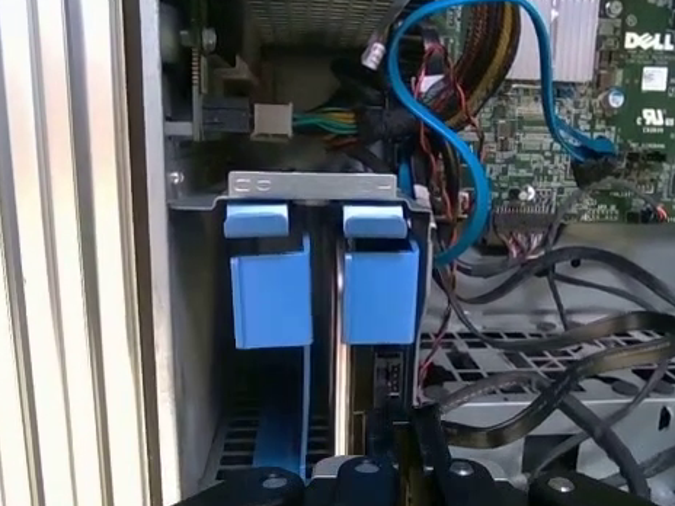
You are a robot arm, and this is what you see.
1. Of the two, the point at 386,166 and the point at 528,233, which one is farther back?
point at 528,233
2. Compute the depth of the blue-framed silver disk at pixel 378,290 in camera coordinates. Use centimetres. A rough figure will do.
16
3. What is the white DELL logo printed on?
The DELL logo is on the green circuit board.
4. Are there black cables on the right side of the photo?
Yes, there are
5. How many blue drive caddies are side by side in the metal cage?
Two
